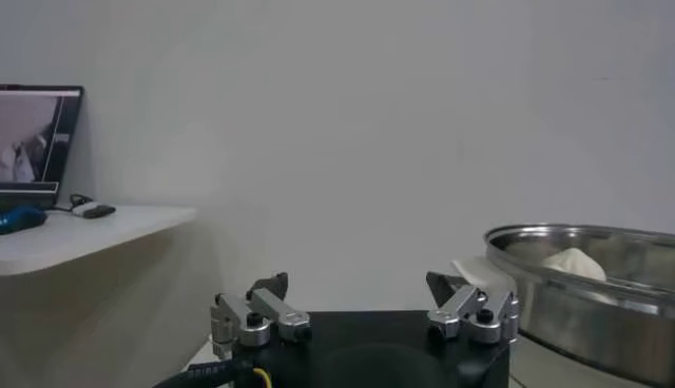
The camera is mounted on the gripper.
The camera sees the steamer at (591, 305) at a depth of 0.281 meters.
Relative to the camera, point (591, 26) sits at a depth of 0.592 meters.
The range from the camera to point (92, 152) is 0.684 meters.
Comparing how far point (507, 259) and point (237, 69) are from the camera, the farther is point (237, 69).
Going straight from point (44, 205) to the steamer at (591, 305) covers 0.809 meters.
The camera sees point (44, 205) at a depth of 0.613 meters.
